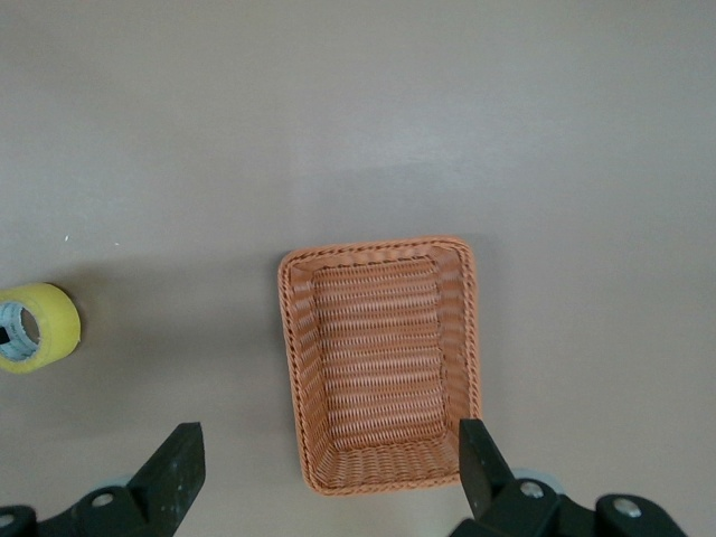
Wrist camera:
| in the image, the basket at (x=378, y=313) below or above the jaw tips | above |
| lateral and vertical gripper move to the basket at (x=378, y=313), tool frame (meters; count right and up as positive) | [0.04, -0.05] |
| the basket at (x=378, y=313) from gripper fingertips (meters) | 0.45 |
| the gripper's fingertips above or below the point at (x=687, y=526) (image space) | above |
